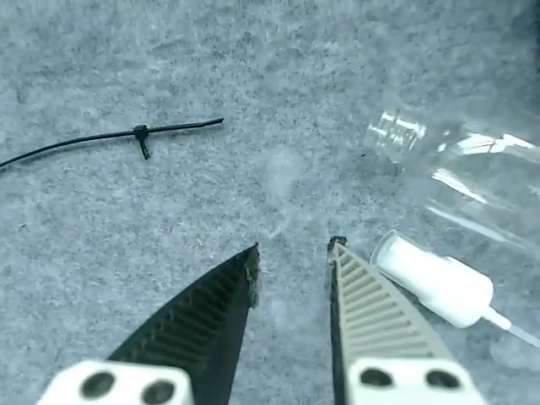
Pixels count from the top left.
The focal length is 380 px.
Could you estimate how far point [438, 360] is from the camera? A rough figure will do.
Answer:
I'd estimate 8 centimetres.
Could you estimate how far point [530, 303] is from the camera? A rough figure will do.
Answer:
I'd estimate 16 centimetres.
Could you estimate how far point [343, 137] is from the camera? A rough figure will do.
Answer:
I'd estimate 15 centimetres.
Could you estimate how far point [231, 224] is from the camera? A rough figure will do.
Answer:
I'd estimate 16 centimetres.
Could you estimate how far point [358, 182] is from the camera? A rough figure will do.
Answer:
I'd estimate 15 centimetres.
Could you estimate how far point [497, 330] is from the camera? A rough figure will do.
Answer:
I'd estimate 16 centimetres.
